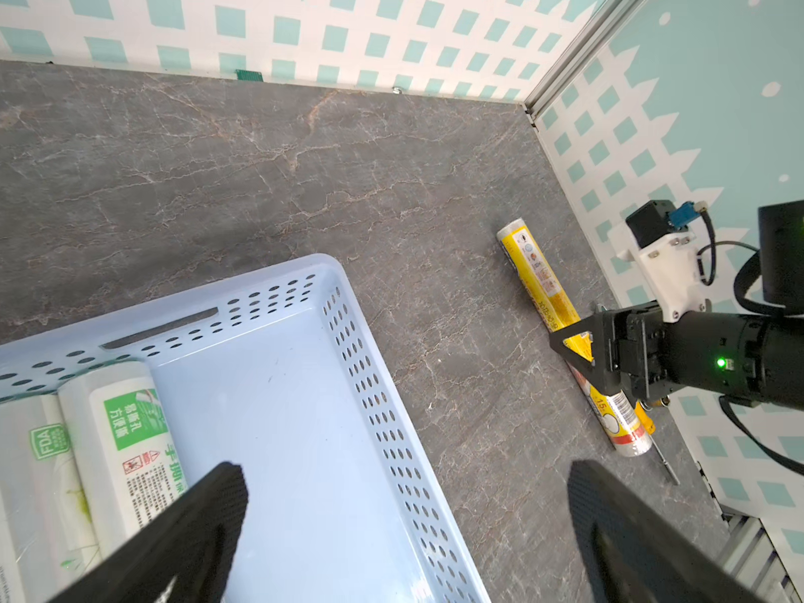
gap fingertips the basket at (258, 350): 241 millimetres.
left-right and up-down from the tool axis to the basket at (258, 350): Left by 127 millimetres; down by 90 millimetres.
